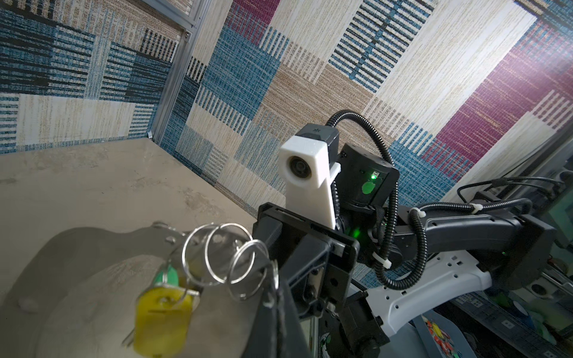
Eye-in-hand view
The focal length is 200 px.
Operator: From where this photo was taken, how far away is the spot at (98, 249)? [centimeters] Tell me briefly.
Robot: In this image, the depth of the spot at (98, 249) is roughly 35.3cm.
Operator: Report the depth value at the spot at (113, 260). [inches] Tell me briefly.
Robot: In this image, the depth of the spot at (113, 260) is roughly 13.9in.
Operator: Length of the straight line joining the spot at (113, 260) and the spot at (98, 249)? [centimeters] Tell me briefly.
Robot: Measured in 3D, the distance from the spot at (113, 260) to the spot at (98, 249) is 3.2cm.
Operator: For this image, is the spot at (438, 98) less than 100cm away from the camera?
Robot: yes
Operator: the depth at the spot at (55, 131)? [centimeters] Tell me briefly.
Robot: The spot at (55, 131) is at a depth of 47.7cm.
